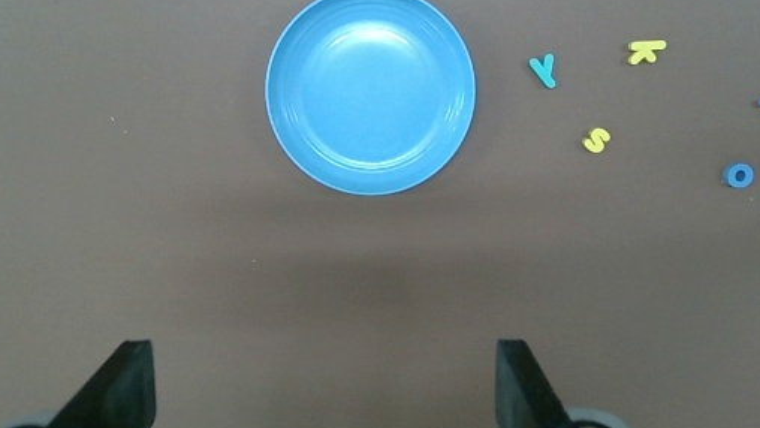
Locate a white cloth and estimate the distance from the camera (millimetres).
I can't answer that: there isn't a white cloth in the photo.
